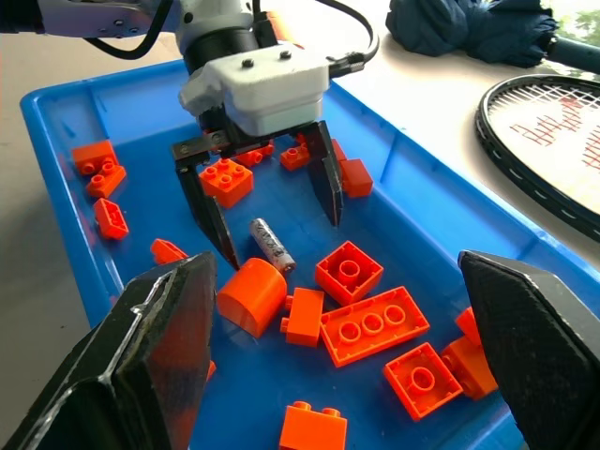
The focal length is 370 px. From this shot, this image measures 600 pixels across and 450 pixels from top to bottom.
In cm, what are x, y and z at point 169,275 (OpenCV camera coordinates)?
(-2.6, 1.0, 7.6)

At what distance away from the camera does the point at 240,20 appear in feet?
0.67

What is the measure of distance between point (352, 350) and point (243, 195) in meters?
0.15

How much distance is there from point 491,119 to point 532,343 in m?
0.37

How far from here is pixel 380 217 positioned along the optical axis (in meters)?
0.28

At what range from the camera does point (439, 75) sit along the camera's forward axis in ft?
1.51

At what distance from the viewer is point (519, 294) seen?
0.07 meters

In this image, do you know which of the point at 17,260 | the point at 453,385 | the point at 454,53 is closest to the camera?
the point at 453,385

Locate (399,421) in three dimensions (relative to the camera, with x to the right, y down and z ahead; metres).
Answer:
(0.054, 0.100, 0.188)

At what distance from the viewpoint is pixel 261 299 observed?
0.21 metres

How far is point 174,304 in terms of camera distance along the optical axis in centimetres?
7.0

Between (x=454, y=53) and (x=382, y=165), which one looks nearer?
(x=382, y=165)

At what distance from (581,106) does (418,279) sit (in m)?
0.34

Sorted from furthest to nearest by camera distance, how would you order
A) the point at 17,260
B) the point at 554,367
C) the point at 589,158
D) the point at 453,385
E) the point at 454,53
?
the point at 454,53 → the point at 589,158 → the point at 17,260 → the point at 453,385 → the point at 554,367

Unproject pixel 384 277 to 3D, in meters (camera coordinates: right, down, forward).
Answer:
(0.061, 0.035, 0.250)

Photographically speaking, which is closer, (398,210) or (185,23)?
(185,23)

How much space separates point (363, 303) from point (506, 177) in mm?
207

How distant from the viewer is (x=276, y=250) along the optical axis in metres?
0.25

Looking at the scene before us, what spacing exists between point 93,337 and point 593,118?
50.6 cm

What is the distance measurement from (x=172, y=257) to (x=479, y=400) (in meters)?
0.20

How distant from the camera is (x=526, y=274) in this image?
7.3 cm

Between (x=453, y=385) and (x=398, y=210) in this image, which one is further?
(x=398, y=210)

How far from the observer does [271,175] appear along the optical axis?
0.31 meters
